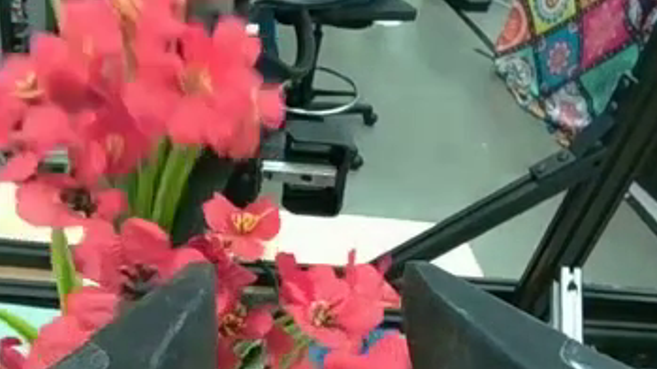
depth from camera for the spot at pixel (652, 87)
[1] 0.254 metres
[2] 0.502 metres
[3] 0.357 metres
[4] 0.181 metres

2

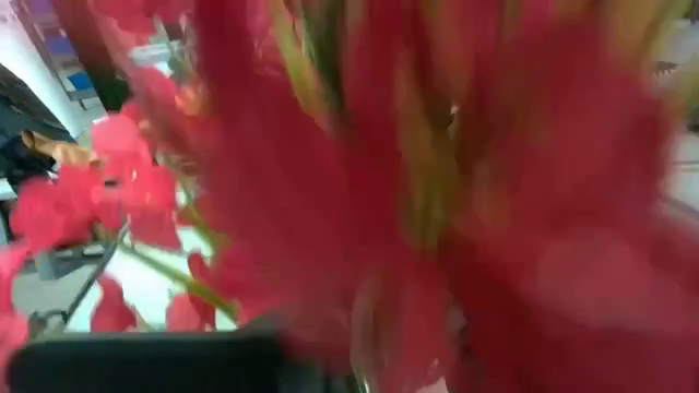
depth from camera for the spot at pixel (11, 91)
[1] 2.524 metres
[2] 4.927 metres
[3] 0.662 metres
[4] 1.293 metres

4

